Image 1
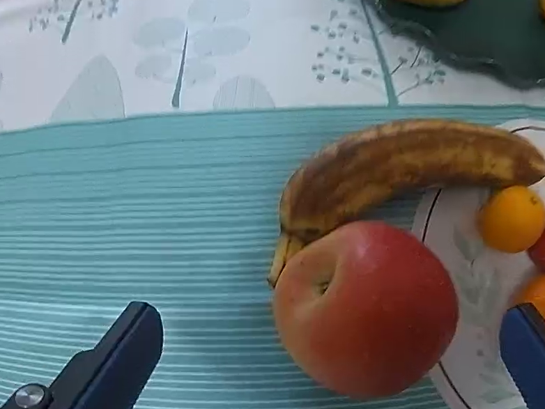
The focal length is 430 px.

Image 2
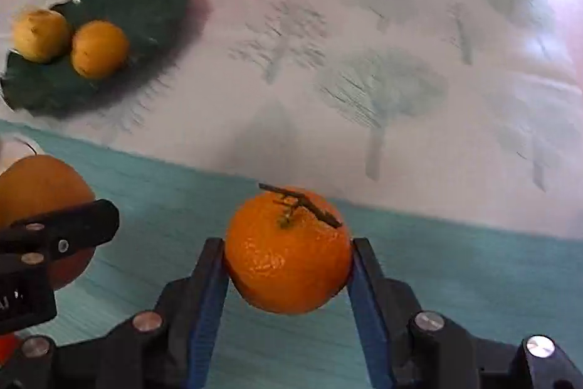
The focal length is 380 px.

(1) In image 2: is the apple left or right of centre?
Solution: Left
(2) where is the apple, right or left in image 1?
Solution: Right
